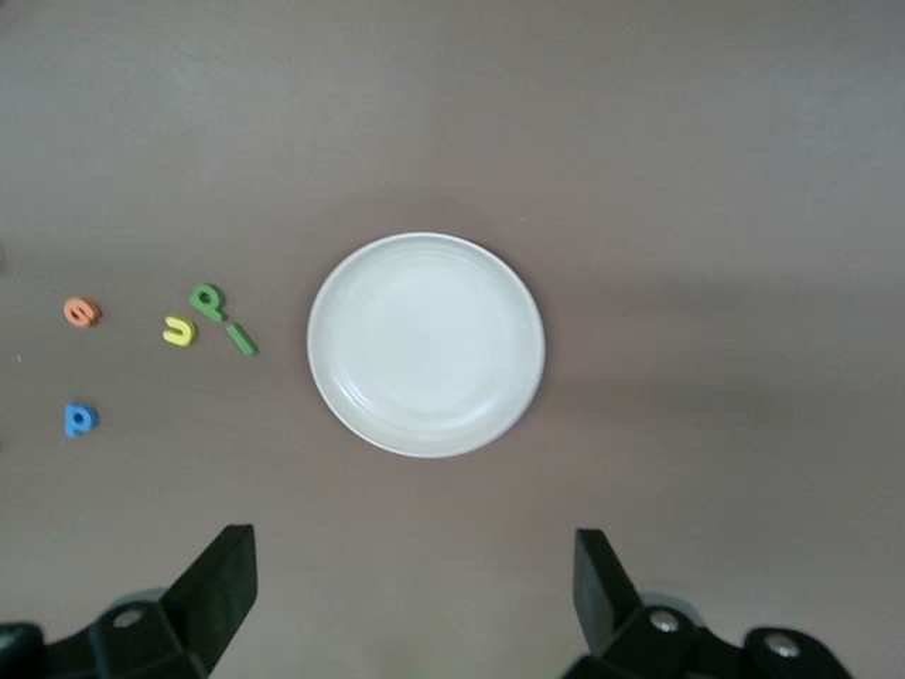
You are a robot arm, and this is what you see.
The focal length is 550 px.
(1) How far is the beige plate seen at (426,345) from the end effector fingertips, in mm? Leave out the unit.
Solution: 325
